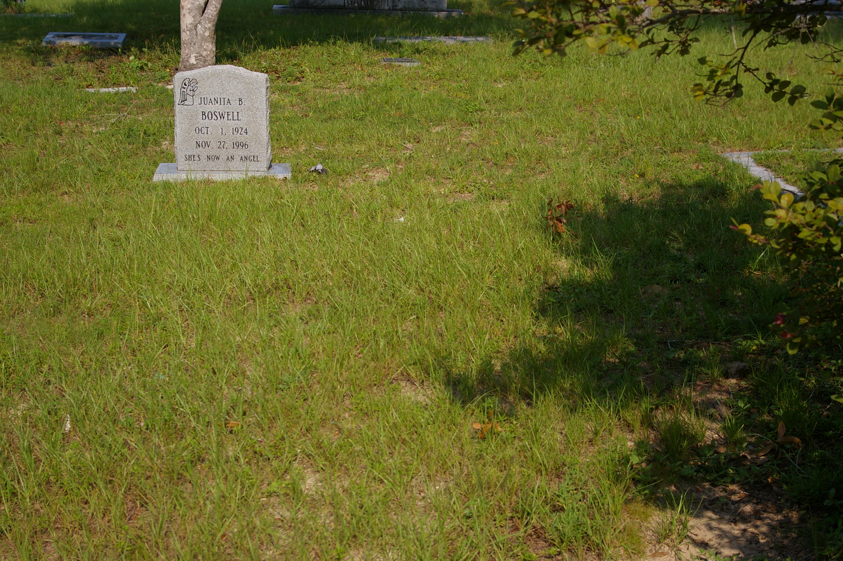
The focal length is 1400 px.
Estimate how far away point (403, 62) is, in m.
11.573
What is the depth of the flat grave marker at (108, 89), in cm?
1021.3
